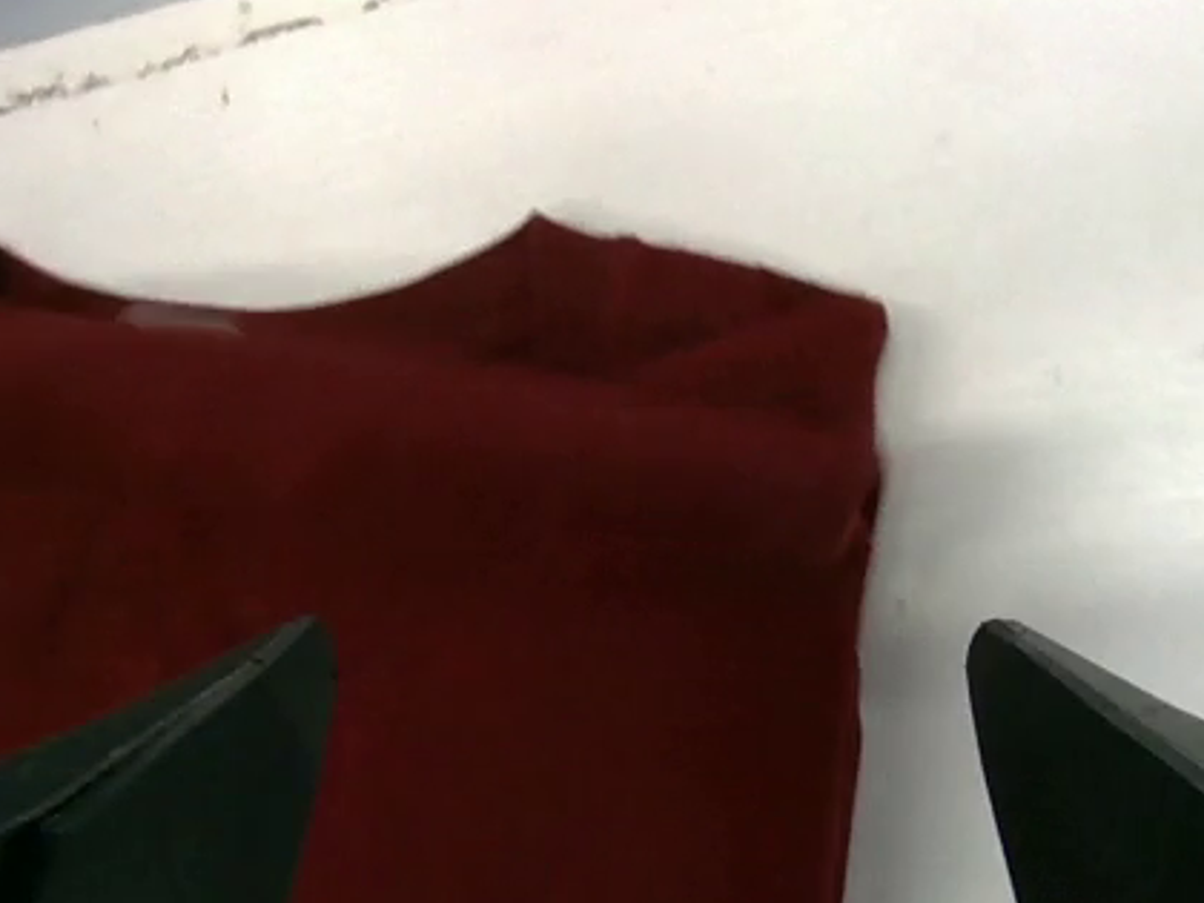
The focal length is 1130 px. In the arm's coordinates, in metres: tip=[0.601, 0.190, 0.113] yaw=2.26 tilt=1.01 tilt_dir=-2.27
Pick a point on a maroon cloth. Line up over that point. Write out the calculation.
Maroon cloth: pixel (563, 480)
Going straight down, the gripper lands at: (768, 644)
Gap right in the image ≈ -0.040 m
Gap up in the image ≈ 0.034 m
Image right, in the arm's axes = (cos(yaw), sin(yaw)) = (cos(2.26), sin(2.26)) = (-0.636, 0.772)
Image up, in the arm's axes = (-sin(yaw), cos(yaw)) = (-0.772, -0.636)
Move = gap right × image right + gap up × image up = -0.040 × (-0.636, 0.772) + 0.034 × (-0.772, -0.636) = (-0.001, -0.053) m
New position = tip + move = (0.601, 0.190) + (-0.001, -0.053) = (0.600, 0.137) m
Distance to move = √((-0.001)² + (-0.053)²) = 0.053 m
Lined up before the move (within 0.02 m)? 0.053 ≥ 0.02, so no
